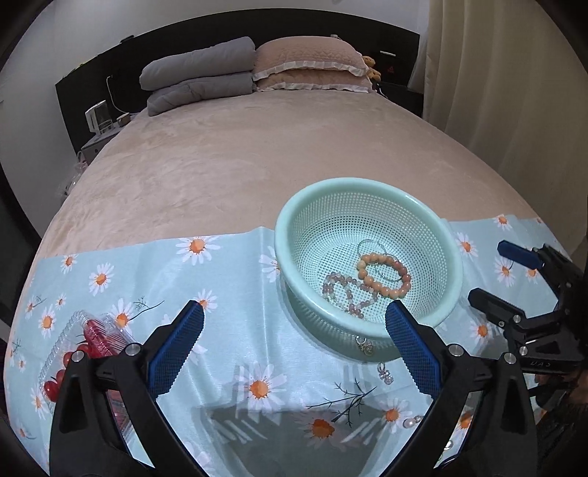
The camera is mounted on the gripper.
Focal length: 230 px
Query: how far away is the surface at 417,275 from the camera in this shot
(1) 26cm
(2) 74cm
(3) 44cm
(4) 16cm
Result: 1
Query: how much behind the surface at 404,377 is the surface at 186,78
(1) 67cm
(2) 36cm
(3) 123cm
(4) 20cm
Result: 1
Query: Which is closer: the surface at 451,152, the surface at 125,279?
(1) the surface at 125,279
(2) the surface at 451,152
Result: 1
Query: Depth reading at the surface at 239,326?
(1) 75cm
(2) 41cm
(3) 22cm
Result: 3
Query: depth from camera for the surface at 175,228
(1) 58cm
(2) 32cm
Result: 2
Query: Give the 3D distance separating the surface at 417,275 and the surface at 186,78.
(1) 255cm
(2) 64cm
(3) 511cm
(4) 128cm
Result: 4
